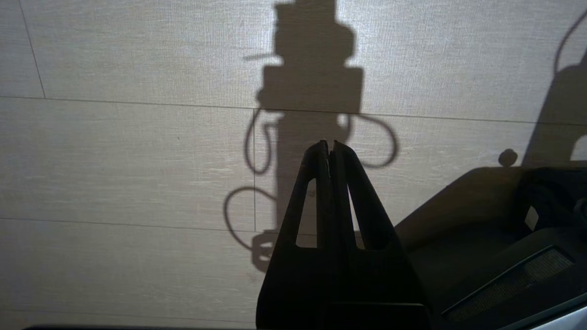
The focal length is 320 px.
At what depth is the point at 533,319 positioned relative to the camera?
251 mm

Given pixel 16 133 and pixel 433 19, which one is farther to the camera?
pixel 16 133

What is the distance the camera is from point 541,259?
0.280m

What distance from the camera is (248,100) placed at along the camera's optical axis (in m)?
0.435

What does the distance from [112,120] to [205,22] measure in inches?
7.60

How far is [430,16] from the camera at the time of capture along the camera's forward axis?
15.26 inches

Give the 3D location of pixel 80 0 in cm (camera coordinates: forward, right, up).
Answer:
(39.8, -26.3, 20.2)

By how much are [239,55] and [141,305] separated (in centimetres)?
48.4

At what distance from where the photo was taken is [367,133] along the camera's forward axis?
17.58 inches

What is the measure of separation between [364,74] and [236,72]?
16.7 centimetres

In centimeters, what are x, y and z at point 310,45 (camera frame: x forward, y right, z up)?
(40.6, 2.2, 15.1)

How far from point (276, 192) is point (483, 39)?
34.1 centimetres

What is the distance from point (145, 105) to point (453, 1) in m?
0.418

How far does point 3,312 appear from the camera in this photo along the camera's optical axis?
0.617 m

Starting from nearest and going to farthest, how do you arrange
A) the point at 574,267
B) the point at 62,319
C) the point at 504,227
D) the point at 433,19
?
the point at 574,267
the point at 433,19
the point at 504,227
the point at 62,319

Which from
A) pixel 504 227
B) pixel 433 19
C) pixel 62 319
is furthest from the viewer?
pixel 62 319

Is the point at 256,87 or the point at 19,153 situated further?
the point at 19,153

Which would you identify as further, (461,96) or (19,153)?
(19,153)

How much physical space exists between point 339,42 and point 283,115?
11.9 cm

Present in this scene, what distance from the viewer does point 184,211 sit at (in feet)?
1.658

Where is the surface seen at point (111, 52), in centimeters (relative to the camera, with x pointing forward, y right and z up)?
(42.0, -23.6, 14.6)

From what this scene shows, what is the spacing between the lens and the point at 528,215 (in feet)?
1.354

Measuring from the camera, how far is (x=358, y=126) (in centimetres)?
44.3
